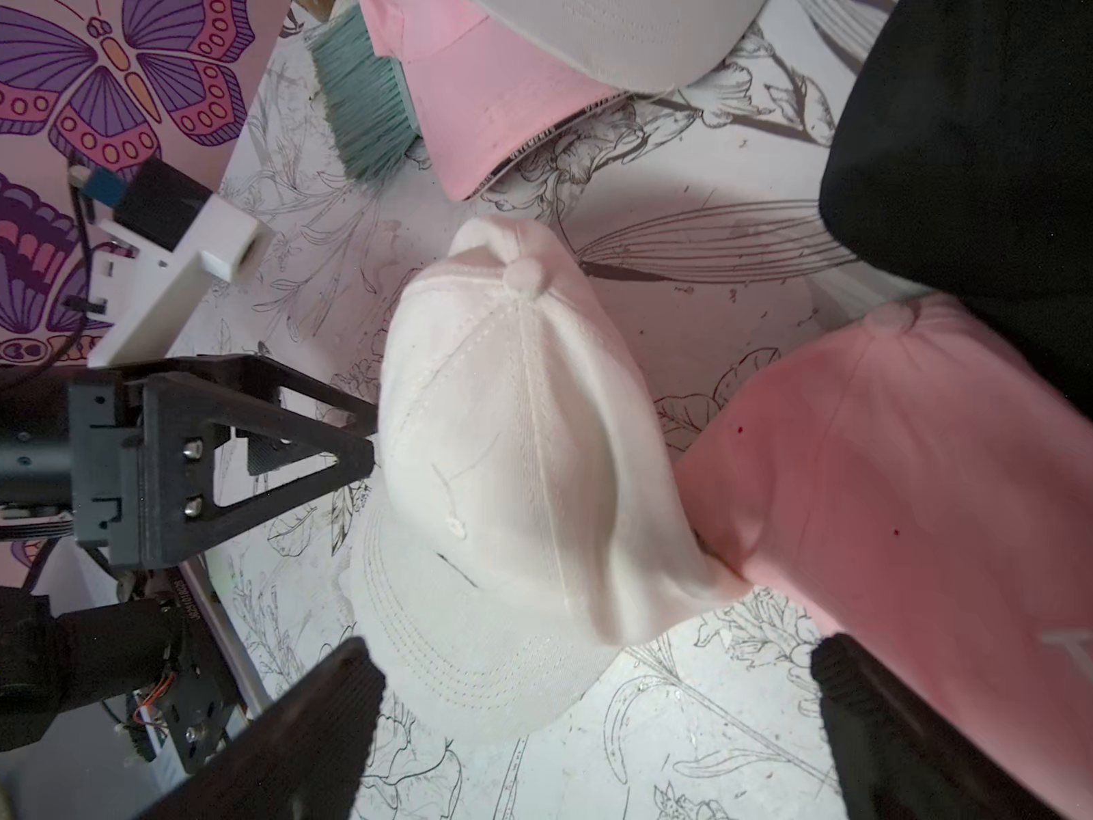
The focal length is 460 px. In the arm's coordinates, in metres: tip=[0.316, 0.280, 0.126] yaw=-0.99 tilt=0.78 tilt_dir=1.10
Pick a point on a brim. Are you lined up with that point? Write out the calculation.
Brim: pixel (484, 673)
Spot straight below the gripper: (667, 615)
Gap right in the picture ≈ -0.125 m
Gap up in the picture ≈ -0.053 m
Picture right, in the arm's axes = (cos(yaw), sin(yaw)) = (cos(-0.99), sin(-0.99)) = (0.549, -0.836)
Picture up, in the arm's axes = (-sin(yaw), cos(yaw)) = (0.836, 0.549)
Move = gap right · picture right + gap up · picture up = -0.125 · (0.549, -0.836) + (-0.053) · (0.836, 0.549) = (-0.113, 0.075) m
Goal = tip + move = (0.316, 0.280) + (-0.113, 0.075) = (0.203, 0.355) m
Distance to move = √((-0.113)² + 0.075²) = 0.136 m
Lined up (within 0.02 m)? 0.136 ≥ 0.02, so no
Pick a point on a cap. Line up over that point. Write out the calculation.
Cap: pixel (530, 559)
Spot straight below the gripper: (667, 615)
Gap right in the picture ≈ -0.031 m
Gap up in the picture ≈ 0.016 m
Picture right, in the arm's axes = (cos(yaw), sin(yaw)) = (cos(-0.99), sin(-0.99)) = (0.549, -0.836)
Picture up, in the arm's axes = (-sin(yaw), cos(yaw)) = (0.836, 0.549)
Move = gap right · picture right + gap up · picture up = -0.031 · (0.549, -0.836) + 0.016 · (0.836, 0.549) = (-0.004, 0.035) m
Goal = tip + move = (0.316, 0.280) + (-0.004, 0.035) = (0.312, 0.315) m
Distance to move = √((-0.004)² + 0.035²) = 0.035 m
Already lined up (within 0.02 m)? 0.035 ≥ 0.02, so no
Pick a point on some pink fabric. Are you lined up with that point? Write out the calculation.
Pink fabric: pixel (899, 482)
Spot straight below the gripper: (667, 615)
Gap right in the picture ≈ 0.068 m
Gap up in the picture ≈ 0.037 m
Picture right, in the arm's axes = (cos(yaw), sin(yaw)) = (cos(-0.99), sin(-0.99)) = (0.549, -0.836)
Picture up, in the arm's axes = (-sin(yaw), cos(yaw)) = (0.836, 0.549)
Move = gap right · picture right + gap up · picture up = 0.068 · (0.549, -0.836) + 0.037 · (0.836, 0.549) = (0.068, -0.037) m
Goal = tip + move = (0.316, 0.280) + (0.068, -0.037) = (0.384, 0.243) m
Distance to move = √(0.068² + (-0.037)²) = 0.077 m
Lined up (within 0.02 m)? 0.077 ≥ 0.02, so no
